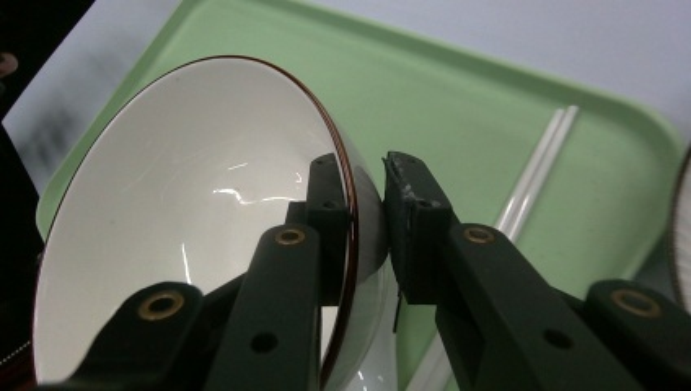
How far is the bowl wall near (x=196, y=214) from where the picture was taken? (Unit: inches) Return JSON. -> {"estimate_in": 7.1}
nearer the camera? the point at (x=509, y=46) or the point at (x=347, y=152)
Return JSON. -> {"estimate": "point at (x=347, y=152)"}
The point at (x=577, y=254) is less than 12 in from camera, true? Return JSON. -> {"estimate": true}
